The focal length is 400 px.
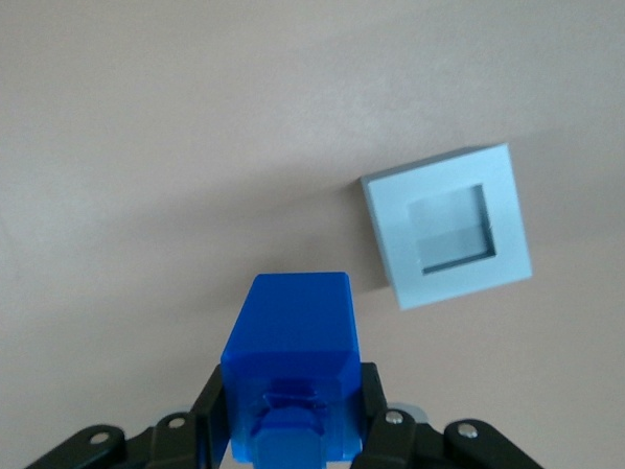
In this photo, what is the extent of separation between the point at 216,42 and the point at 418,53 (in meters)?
0.159

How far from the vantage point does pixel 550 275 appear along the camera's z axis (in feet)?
1.121

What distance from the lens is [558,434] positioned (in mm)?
372

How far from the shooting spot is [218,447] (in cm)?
12.7

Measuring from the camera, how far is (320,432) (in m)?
0.117

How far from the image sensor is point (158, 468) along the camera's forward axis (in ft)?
0.288

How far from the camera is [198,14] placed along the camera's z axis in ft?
1.035

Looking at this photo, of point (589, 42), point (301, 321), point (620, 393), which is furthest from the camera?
point (620, 393)

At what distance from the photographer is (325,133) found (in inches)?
12.92

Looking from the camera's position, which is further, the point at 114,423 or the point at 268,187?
the point at 114,423

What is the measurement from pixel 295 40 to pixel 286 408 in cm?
28.2

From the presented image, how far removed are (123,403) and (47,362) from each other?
0.081 metres

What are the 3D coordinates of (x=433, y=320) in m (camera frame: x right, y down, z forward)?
(0.108, 0.076, 0.356)

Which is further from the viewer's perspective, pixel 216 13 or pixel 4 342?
pixel 4 342

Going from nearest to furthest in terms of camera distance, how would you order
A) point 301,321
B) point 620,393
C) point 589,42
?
point 301,321
point 589,42
point 620,393

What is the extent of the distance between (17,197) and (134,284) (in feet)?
0.405

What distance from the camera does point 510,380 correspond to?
363 mm

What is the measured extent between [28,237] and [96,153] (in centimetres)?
10.1

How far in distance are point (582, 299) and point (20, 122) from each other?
504 mm

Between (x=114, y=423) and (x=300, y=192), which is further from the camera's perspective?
(x=114, y=423)

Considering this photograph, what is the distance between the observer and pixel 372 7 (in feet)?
1.008

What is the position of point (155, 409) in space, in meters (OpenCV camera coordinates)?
(-0.151, 0.169, 0.388)

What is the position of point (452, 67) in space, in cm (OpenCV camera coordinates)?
(11.0, -13.2, 31.3)
